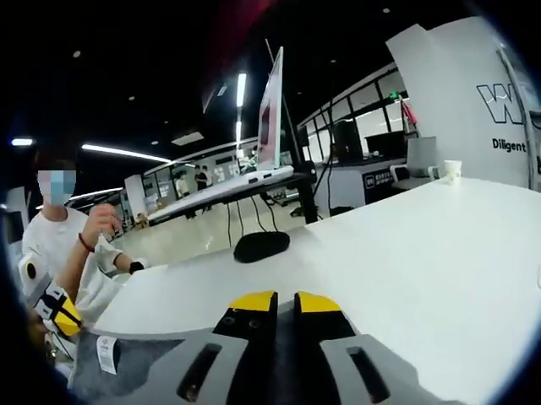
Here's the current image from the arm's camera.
| the surface at column 258, row 309 depth | 8.4 centimetres |
| the surface at column 224, row 304 depth | 19.0 centimetres |
| the surface at column 232, row 297 depth | 20.2 centimetres |
| the surface at column 374, row 288 depth | 15.9 centimetres |
| the surface at column 268, row 132 depth | 36.6 centimetres |
| the surface at column 370, row 100 depth | 284.2 centimetres |
| measured depth of the surface at column 356, row 282 | 17.8 centimetres |
